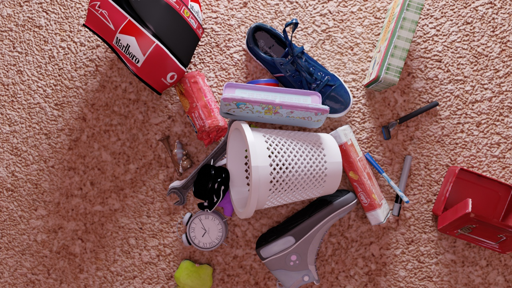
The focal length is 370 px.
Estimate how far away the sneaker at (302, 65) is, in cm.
80.5
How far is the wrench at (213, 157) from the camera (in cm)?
84.3
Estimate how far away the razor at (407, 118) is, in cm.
83.6
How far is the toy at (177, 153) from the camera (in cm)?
86.6
